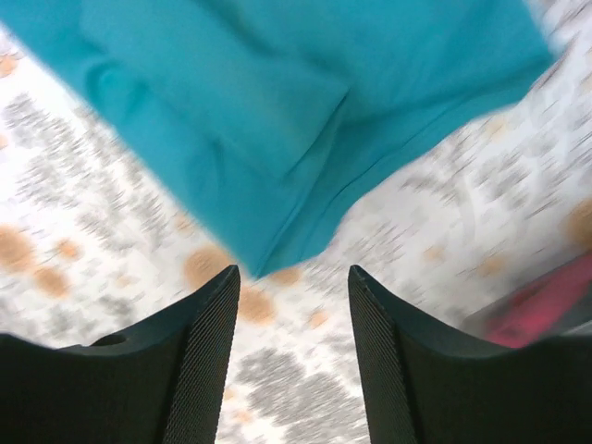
<question>So how far away from us is the teal cloth at (278, 110) in this picture?
Options: 1.7 in | 8.2 in | 3.8 in | 18.0 in</question>
<answer>8.2 in</answer>
<question>Between pixel (477, 43) and pixel (38, 30), which is further from where the shot was taken?
Options: pixel (477, 43) | pixel (38, 30)</question>
<answer>pixel (38, 30)</answer>
<question>Can you tell how far pixel (115, 25) is from the camera?
Options: 8.1 in | 17.7 in</question>
<answer>8.1 in</answer>
<question>quick q: pixel (225, 216) under 20 in from the cam?
Options: No | Yes</question>
<answer>Yes</answer>
<question>i need the depth for pixel (306, 342)
Options: 46.5 in | 93.7 in | 11.5 in | 23.1 in</question>
<answer>11.5 in</answer>
